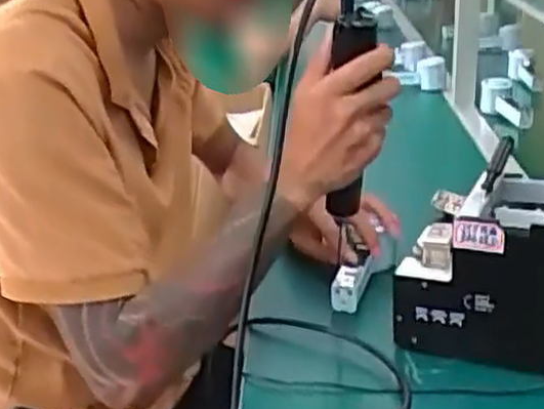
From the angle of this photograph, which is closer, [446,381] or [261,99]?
[446,381]

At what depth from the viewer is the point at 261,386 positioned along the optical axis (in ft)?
2.431

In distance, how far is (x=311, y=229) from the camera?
933 mm

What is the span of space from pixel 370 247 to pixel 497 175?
19.6 cm

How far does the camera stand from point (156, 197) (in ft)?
3.012

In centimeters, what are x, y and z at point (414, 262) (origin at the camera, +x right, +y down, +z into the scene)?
(13.7, 5.6, 77.7)

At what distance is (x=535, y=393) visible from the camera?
700 mm

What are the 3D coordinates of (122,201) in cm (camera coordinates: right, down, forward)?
(-13.5, -0.3, 73.9)

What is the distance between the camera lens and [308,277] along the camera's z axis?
0.906 m

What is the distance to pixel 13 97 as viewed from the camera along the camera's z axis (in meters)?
0.716

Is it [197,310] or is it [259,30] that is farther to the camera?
[259,30]

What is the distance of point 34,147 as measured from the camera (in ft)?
2.332

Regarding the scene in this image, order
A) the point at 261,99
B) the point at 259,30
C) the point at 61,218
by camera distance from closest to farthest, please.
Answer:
the point at 61,218
the point at 261,99
the point at 259,30

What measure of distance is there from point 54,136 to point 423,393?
15.43 inches

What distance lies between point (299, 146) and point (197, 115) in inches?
17.95

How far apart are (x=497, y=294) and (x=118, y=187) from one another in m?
0.354

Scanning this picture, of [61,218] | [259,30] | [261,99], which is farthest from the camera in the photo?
[259,30]

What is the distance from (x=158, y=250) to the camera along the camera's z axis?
37.97 inches

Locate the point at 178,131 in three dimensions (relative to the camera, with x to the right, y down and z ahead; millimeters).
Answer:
(-117, -92, 1027)

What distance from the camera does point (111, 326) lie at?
722mm

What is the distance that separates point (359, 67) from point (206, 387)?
43.1 centimetres

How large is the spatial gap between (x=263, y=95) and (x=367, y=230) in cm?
84.7
